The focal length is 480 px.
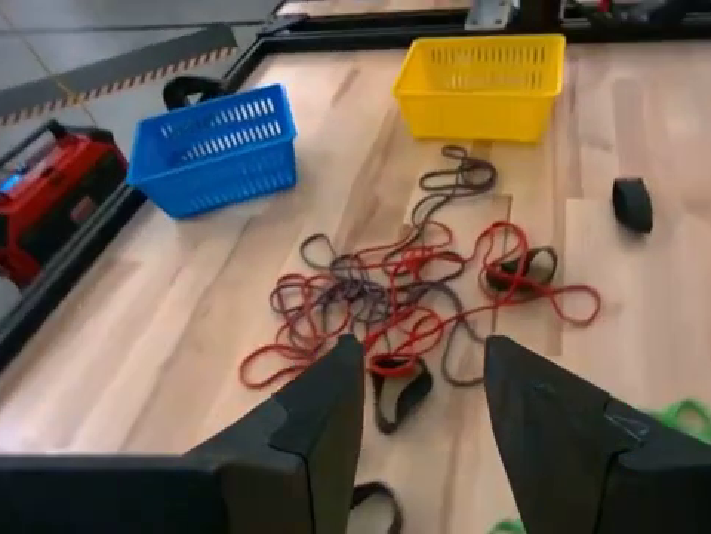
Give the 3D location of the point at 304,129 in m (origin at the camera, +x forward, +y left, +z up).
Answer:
(0.536, 0.056, 0.151)

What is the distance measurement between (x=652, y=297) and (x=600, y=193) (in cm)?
11.0

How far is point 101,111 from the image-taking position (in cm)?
260.2

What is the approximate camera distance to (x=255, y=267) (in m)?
0.405

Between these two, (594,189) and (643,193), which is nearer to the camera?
(643,193)

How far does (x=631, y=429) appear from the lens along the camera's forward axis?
2.42 inches

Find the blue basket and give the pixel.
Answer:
[218, 147]

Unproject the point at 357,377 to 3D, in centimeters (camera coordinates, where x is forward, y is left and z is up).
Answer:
(8.9, -0.1, -2.0)

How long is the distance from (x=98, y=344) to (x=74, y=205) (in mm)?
1390

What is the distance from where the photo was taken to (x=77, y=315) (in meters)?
0.407

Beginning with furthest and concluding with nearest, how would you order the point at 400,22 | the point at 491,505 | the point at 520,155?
the point at 400,22 → the point at 520,155 → the point at 491,505

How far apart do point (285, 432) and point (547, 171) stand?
41.0 cm

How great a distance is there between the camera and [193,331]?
0.370 metres

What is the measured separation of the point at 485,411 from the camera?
284 mm

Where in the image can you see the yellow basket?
[482, 83]

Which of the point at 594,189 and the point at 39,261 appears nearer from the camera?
the point at 594,189

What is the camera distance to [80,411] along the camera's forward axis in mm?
341

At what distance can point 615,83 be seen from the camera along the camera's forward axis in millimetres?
485

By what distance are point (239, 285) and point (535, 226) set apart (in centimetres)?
24.3
